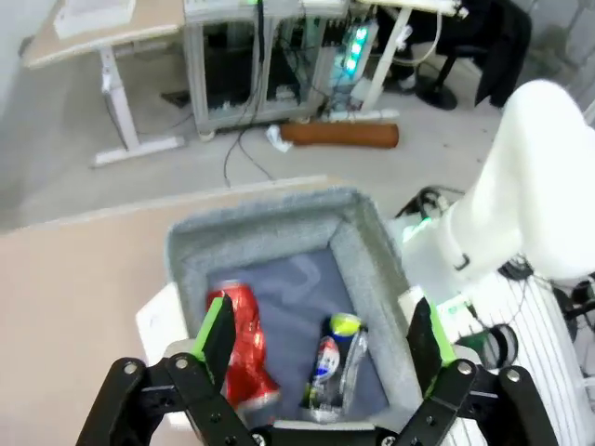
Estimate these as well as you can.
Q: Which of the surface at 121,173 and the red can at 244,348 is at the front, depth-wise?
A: The red can at 244,348 is nearer.
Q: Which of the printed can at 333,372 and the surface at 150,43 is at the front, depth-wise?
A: The printed can at 333,372 is nearer.
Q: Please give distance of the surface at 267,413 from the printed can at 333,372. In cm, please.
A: Roughly 8.7 centimeters.
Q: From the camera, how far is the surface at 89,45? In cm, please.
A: It's 84.0 centimeters away.
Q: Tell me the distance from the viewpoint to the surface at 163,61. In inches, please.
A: It's roughly 72.7 inches from the lens.
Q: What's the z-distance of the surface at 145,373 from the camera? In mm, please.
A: Around 90 millimeters.
